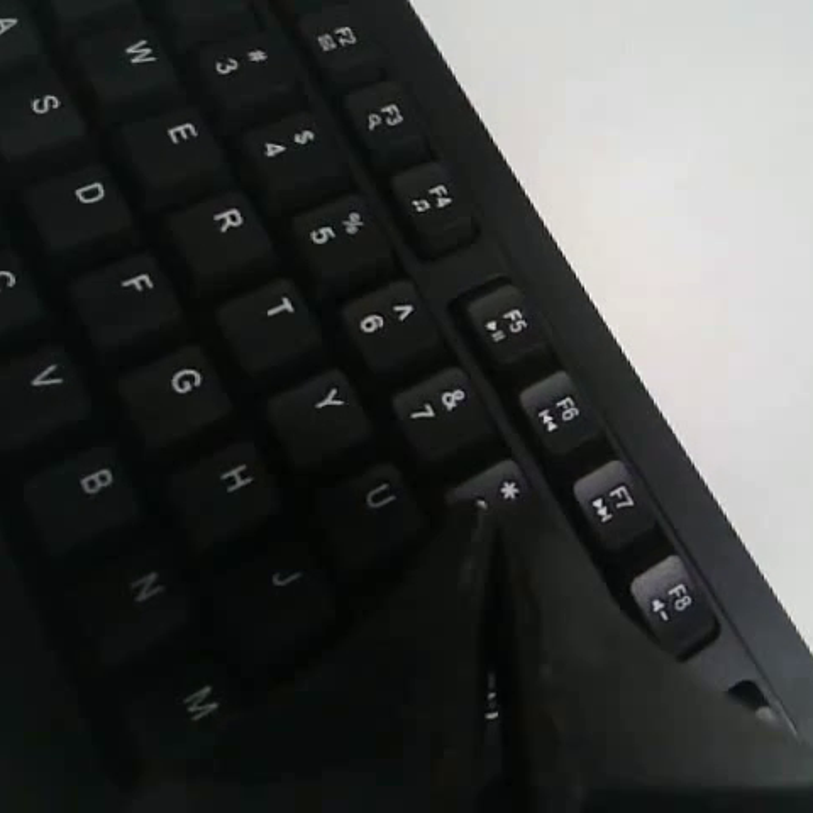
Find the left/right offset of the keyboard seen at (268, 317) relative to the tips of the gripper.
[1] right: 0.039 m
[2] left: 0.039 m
2
